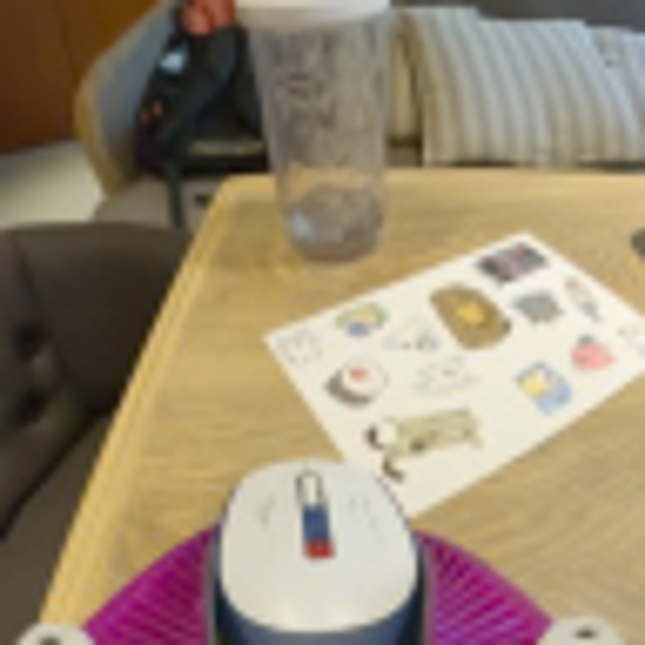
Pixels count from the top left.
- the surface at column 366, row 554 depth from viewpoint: 5.1 inches
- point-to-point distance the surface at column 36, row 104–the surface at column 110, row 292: 114.3 inches
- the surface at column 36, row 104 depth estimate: 114.2 inches
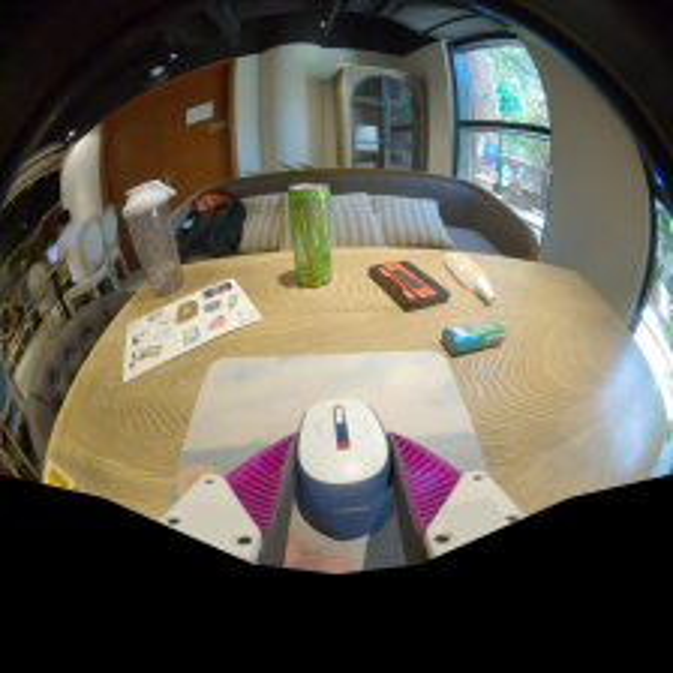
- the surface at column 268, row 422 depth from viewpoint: 8.7 inches
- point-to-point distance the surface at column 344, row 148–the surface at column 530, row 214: 69.2 inches
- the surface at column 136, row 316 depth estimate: 14.5 inches
